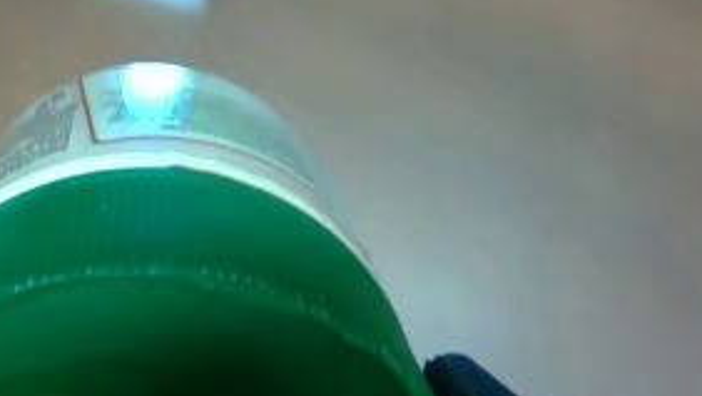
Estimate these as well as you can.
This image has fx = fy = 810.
1. I want to know how far the spot at pixel 302,260 is from the spot at pixel 688,93. Use centimeters. Reply in plain English.
It's about 46.8 cm.
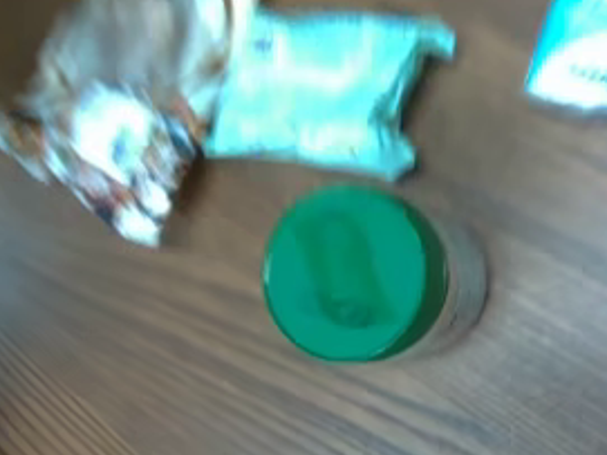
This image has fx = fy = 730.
2. I want to know how far the spot at pixel 162,117 is from the spot at pixel 527,104. Use centimeters. Reply in plain English.
It's about 18.2 cm.
